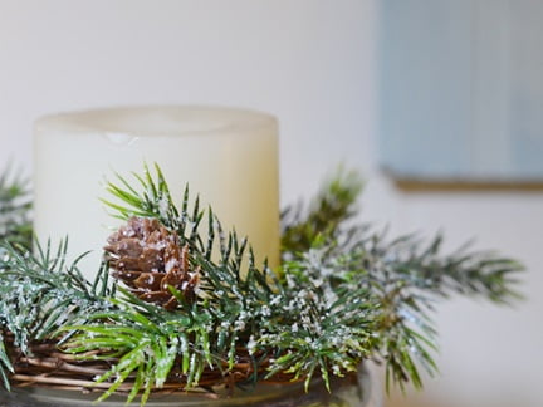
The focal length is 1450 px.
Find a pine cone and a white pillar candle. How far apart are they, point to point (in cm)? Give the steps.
Pine cone: pixel (151, 261), depth ≈ 41.3 cm
White pillar candle: pixel (177, 151), depth ≈ 45.1 cm
Offset across the image ≈ 3.6 cm
Depth offset = 45.1 - 41.3 = 3.8 cm
Distance = √(offset across the image² + depth offset²) = √(3.6² + 3.8²) = 5.2 cm
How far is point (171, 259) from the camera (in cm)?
41.3
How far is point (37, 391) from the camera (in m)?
0.42
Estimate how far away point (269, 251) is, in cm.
47.8
